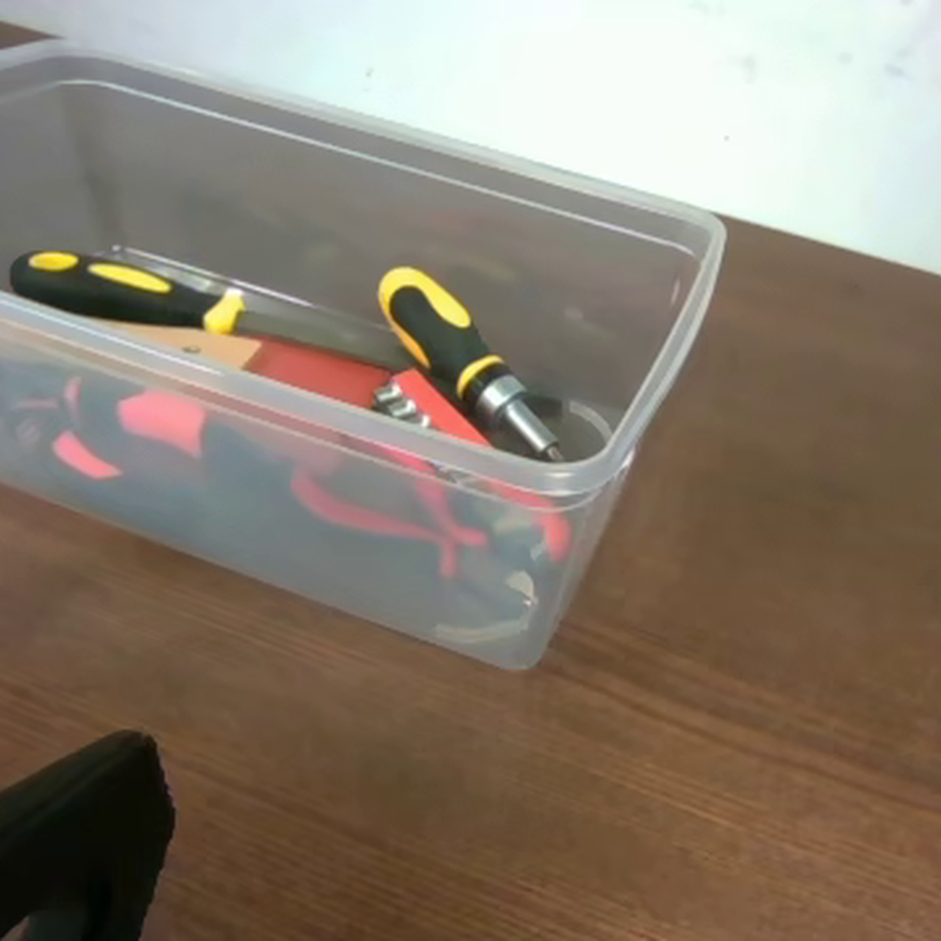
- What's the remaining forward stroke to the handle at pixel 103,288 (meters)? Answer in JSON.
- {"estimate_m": 0.297}
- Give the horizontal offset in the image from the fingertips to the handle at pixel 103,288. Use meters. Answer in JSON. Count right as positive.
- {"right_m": -0.210}
